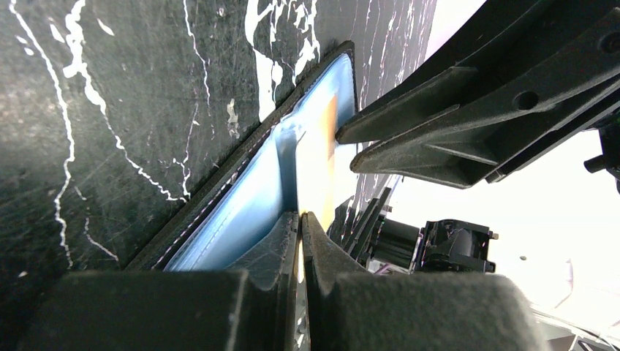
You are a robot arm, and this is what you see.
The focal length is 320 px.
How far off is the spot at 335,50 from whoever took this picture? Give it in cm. Its depth is about 15.9 centimetres.
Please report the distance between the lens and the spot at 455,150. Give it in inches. Estimated at 6.0 inches.
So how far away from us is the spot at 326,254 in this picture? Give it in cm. 9.0 centimetres.
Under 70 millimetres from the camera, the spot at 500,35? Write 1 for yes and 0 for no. 0
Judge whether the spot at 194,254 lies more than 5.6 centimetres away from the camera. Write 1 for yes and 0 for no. 1
